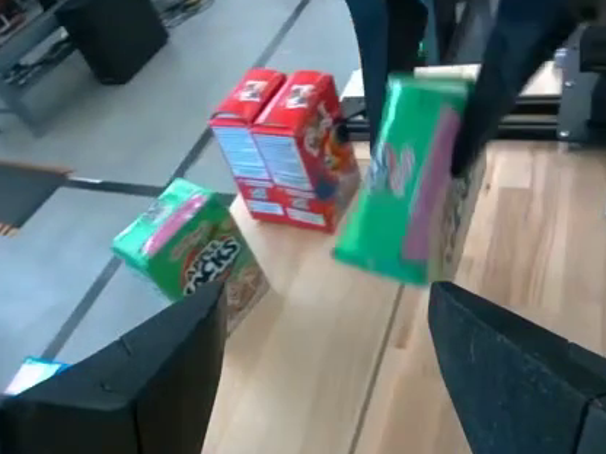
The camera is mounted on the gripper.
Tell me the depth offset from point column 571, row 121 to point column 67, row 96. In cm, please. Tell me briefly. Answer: Just about 285.5 cm.
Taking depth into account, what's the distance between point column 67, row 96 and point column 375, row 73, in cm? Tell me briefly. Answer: I get 384.6 cm.
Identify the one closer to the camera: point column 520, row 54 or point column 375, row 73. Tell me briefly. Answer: Point column 520, row 54 is closer to the camera.
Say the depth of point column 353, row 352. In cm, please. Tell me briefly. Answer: It's roughly 34.8 cm from the lens.
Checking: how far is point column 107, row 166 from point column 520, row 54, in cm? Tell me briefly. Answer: About 278.4 cm.
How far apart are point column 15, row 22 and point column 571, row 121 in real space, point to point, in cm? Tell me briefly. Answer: That's roughly 339.8 cm.
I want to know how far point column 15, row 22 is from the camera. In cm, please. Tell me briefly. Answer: Roughly 292.8 cm from the viewpoint.
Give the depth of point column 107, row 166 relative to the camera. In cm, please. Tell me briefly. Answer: I'd estimate 265.5 cm.
